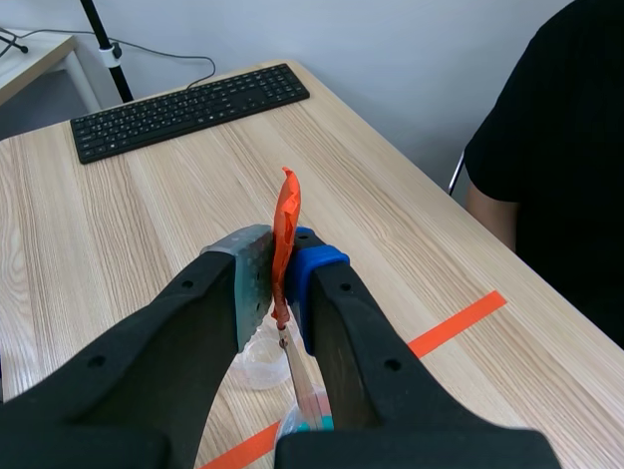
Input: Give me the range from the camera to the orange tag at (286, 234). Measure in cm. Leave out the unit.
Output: 11.2
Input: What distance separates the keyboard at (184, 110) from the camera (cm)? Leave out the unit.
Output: 70.6
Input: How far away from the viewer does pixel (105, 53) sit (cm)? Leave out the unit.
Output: 72.3
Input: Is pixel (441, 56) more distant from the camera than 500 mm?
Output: yes
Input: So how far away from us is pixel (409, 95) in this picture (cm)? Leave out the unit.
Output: 85.6
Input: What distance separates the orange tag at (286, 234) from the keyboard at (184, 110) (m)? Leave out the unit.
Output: 0.674
